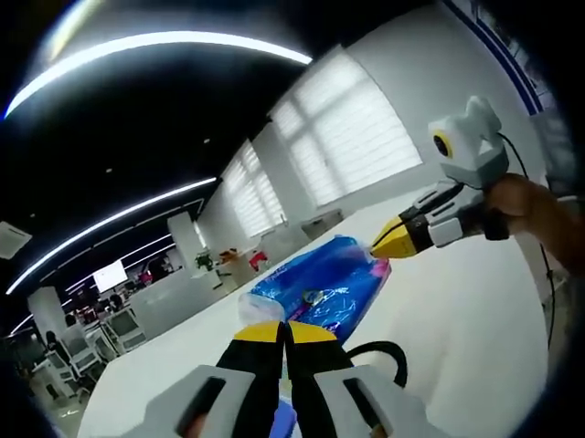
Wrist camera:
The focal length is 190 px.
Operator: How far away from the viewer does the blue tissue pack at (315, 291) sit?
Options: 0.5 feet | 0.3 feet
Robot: 0.5 feet
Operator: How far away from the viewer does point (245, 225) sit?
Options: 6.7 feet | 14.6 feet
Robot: 14.6 feet
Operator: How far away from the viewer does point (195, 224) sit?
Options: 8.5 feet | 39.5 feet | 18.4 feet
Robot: 18.4 feet
